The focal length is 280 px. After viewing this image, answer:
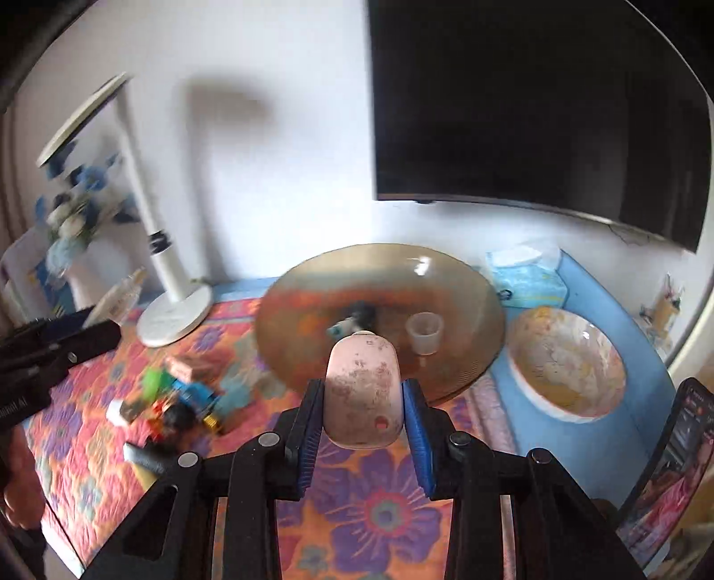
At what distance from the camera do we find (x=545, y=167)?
0.875ft

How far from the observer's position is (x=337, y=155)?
14.29 inches

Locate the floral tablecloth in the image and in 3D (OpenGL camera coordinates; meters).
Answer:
(379, 513), at (0.016, -0.162, -0.184)

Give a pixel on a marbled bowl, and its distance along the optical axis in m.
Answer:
(567, 362), 0.288 m

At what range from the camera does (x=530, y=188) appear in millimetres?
290

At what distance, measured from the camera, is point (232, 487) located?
0.174 ft

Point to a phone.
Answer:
(674, 469)

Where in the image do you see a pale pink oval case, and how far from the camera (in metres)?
[362,393], 0.117 metres

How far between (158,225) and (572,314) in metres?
0.654

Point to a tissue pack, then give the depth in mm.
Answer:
[527,277], 359 mm

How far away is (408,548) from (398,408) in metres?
0.151

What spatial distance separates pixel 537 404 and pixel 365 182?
1.262 feet

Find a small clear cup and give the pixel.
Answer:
(425,337)

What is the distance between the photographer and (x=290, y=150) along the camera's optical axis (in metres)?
0.353

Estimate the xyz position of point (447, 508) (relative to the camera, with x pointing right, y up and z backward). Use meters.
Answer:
(0.073, -0.160, -0.179)

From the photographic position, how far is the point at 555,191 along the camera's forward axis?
28.7 cm

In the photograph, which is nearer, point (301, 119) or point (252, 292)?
point (301, 119)

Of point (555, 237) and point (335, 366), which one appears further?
point (555, 237)

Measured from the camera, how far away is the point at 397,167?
287 millimetres

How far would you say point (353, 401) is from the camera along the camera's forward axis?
0.114 meters

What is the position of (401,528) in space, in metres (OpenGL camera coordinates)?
(0.034, -0.171, -0.171)

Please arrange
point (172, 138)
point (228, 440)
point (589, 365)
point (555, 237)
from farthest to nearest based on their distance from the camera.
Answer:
point (555, 237) → point (172, 138) → point (589, 365) → point (228, 440)

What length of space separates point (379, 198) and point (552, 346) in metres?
0.304
